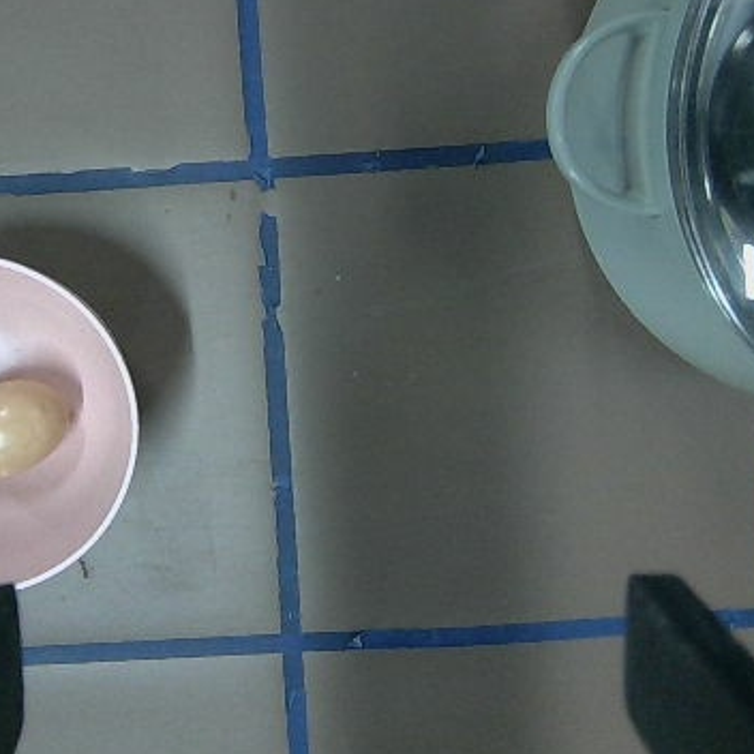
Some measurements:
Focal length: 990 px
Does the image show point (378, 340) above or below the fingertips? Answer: above
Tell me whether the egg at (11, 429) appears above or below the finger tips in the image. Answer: above
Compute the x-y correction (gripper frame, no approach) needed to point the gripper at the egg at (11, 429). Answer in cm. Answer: left 11.8, then down 5.6
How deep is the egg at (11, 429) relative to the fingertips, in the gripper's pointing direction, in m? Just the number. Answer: 0.287
